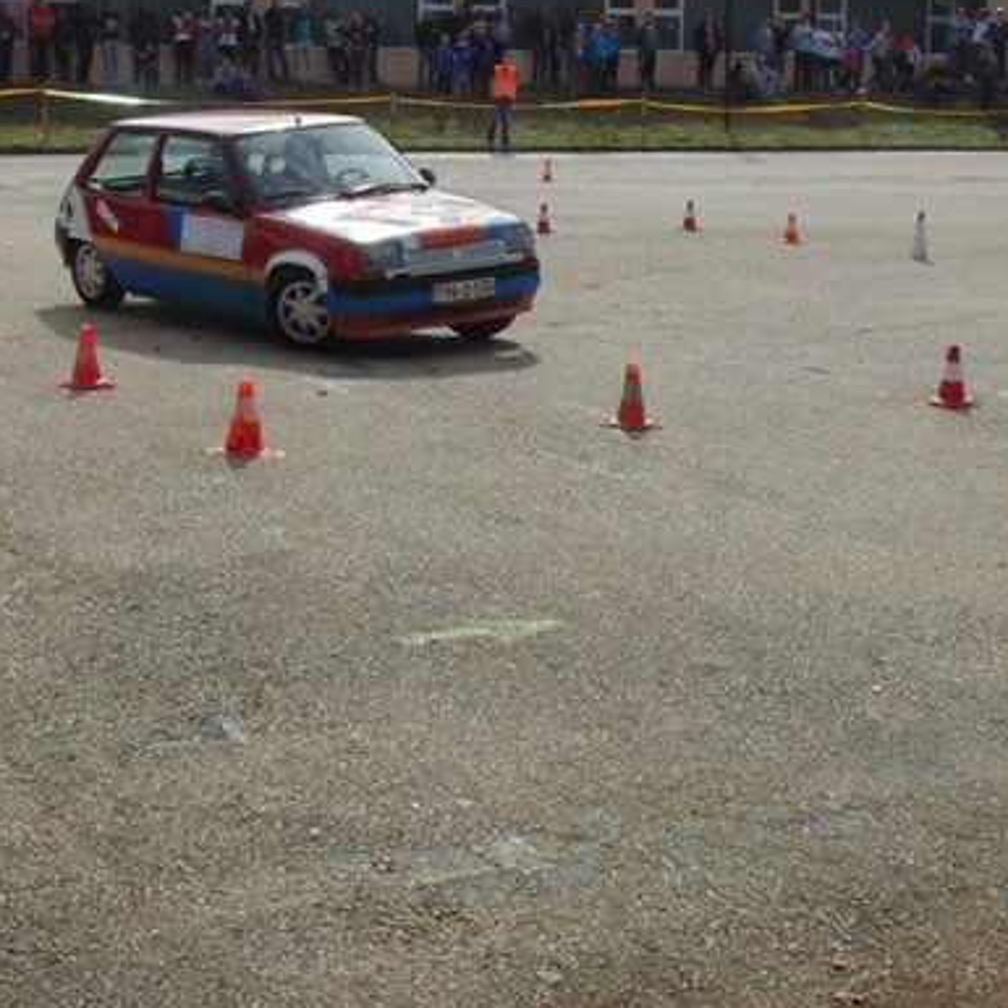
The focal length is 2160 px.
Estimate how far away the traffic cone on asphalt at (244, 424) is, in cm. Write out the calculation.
Opposite edges: (252, 380), (231, 460)
Actual span ≈ 41.2 cm
Span in the image = √((252 − 231)² + (460 − 380)²) = 83 px
Distance from the camera = focal length × actual span ÷ span in the image = 2160 × 41.2 ÷ 83 = 1072.2 cm
